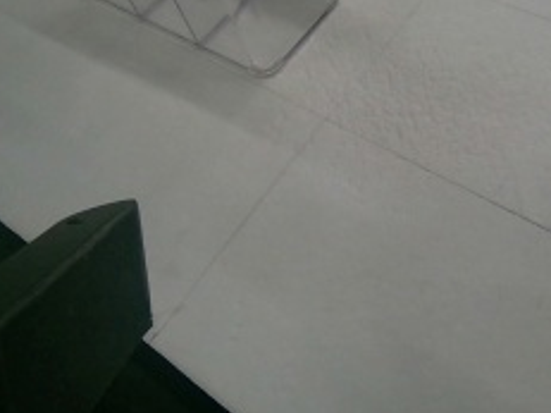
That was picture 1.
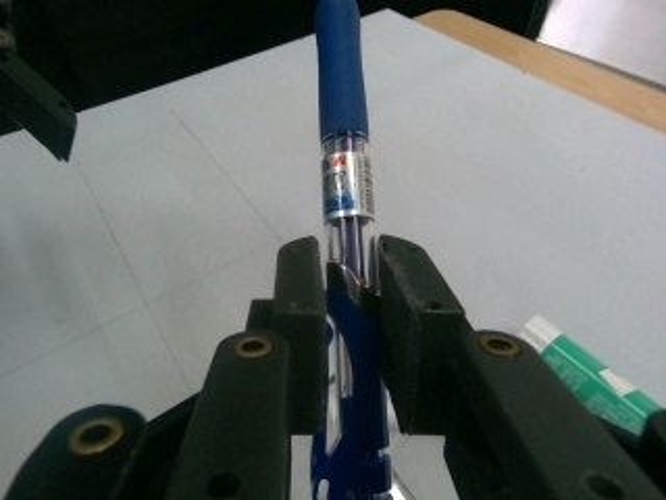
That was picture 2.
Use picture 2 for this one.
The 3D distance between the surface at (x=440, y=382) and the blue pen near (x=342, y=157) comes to 60 mm.
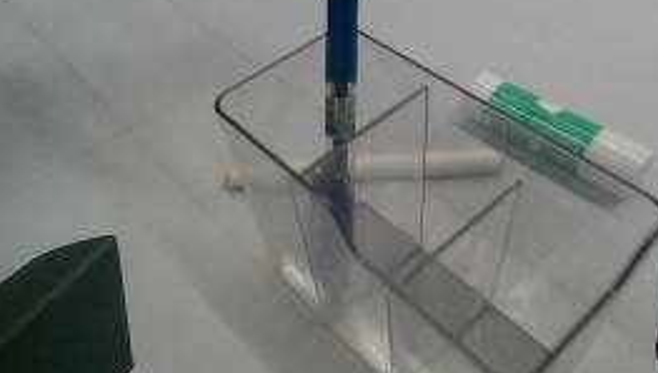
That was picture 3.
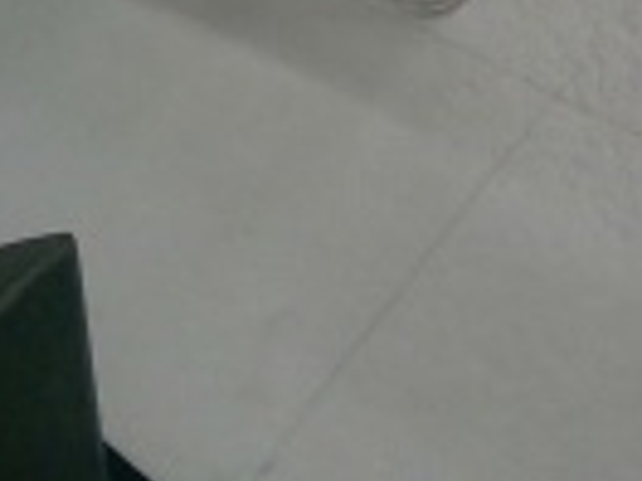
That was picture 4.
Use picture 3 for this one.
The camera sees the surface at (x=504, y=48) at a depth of 346 mm.
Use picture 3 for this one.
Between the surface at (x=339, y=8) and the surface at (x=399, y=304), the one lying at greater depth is the surface at (x=339, y=8).
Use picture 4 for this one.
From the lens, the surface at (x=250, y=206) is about 229 mm away.
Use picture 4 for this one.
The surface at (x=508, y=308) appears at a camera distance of 195 mm.
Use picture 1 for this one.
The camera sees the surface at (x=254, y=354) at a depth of 178 mm.
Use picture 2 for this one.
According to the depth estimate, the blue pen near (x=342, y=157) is 113 mm from the camera.
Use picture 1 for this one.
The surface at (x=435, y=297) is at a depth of 170 mm.
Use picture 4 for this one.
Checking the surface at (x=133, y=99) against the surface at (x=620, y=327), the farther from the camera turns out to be the surface at (x=133, y=99).
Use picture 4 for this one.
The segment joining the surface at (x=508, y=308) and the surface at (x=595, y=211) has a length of 26 mm.
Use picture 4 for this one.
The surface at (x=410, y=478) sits 187 mm from the camera.
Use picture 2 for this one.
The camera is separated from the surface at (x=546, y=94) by 403 mm.
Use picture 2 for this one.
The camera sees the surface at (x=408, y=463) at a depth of 199 mm.
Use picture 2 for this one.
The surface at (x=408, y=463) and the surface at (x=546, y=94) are 342 mm apart.
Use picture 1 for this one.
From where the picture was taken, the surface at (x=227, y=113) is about 228 mm away.
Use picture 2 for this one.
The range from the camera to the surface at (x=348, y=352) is 94 mm.
